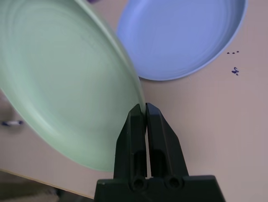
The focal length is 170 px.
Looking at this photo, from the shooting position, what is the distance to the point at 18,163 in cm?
40.8

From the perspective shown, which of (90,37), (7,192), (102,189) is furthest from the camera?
(7,192)

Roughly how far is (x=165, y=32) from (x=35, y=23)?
193mm

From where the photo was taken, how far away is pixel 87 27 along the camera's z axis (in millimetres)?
122

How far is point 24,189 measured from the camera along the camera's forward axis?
1.213 meters

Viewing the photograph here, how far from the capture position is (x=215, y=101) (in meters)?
0.213

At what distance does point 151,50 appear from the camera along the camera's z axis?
0.274m

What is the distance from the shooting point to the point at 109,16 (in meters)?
0.349

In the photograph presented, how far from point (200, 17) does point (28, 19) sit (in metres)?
0.221

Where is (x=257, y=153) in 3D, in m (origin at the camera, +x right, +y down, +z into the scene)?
(0.139, 0.058, 0.181)

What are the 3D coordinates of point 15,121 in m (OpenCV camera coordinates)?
(-0.329, 0.057, 0.458)

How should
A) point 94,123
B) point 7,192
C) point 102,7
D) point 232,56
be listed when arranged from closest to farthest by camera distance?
point 94,123 → point 232,56 → point 102,7 → point 7,192

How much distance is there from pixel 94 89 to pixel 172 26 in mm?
182

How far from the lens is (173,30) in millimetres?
260

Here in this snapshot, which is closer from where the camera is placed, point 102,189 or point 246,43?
point 102,189

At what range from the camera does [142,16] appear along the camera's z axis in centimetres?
29.3

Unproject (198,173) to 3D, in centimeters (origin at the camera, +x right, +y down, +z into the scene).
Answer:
(8.4, 9.0, 20.5)

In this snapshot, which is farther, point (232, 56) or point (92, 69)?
point (232, 56)

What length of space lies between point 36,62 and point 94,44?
0.078 m

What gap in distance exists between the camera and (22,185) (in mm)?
1207

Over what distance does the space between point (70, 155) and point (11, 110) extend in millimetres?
395

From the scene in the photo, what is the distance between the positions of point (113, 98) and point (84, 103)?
39 millimetres

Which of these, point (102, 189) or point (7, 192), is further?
point (7, 192)
